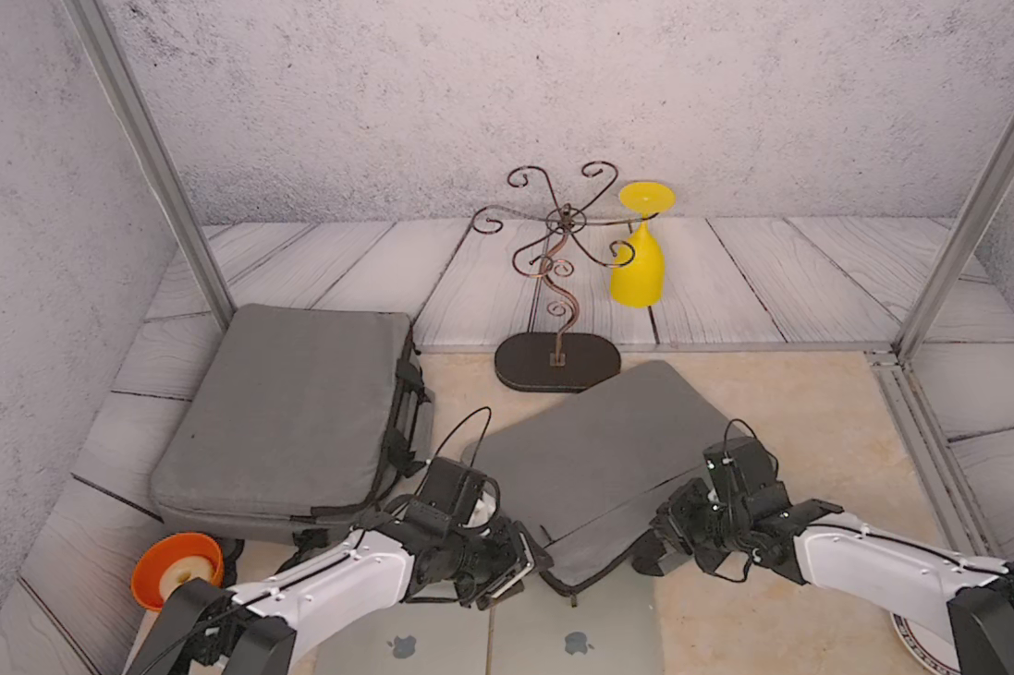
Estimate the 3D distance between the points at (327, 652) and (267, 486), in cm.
23.4
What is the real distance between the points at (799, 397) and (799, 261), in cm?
22.5
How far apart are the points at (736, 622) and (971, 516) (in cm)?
44.4
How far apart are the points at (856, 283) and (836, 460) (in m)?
0.31
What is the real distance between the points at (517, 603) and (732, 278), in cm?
64.9
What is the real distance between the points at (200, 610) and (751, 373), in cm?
96.8
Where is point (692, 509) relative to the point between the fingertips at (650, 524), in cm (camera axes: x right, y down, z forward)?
3.6, -3.4, -9.2
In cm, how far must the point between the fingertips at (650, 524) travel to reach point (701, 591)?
11.6
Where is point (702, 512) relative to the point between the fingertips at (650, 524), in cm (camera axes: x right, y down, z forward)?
4.2, -3.3, -11.2
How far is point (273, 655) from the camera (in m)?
0.45
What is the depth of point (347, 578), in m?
0.57
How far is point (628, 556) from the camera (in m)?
0.91
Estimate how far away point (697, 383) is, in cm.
118.3
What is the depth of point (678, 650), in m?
0.89
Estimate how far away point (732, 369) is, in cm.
121.4
